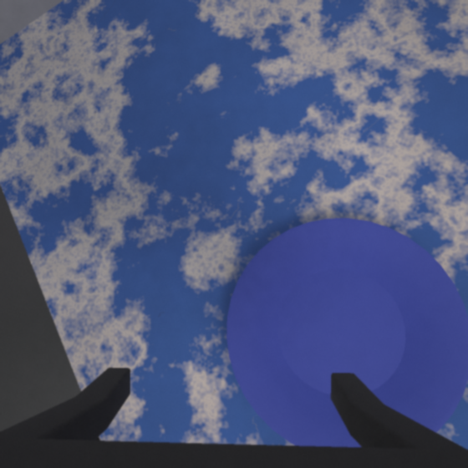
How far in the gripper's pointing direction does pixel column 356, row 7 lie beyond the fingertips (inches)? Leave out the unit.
6.7
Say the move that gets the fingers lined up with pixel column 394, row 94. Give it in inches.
4.9 to the right; 6.4 up
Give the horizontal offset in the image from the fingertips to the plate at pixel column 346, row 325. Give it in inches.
3.1 to the right
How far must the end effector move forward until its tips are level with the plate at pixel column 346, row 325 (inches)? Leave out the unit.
4.6
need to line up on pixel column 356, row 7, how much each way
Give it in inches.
4.0 to the right; 9.6 up
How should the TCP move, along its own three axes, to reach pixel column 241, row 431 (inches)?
0.2 to the right; 3.3 down; 4.6 forward
